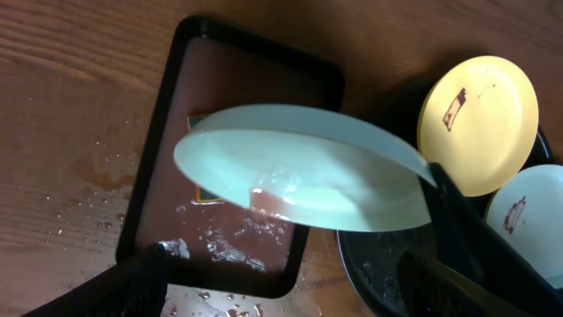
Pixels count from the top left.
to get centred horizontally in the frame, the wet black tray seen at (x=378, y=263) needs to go left.
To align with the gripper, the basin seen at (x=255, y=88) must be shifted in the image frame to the right.
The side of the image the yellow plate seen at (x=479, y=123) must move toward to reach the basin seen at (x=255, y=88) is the left.
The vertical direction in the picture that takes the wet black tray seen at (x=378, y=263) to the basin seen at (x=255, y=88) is up.
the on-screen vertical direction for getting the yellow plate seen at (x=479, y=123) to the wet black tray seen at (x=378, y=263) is down
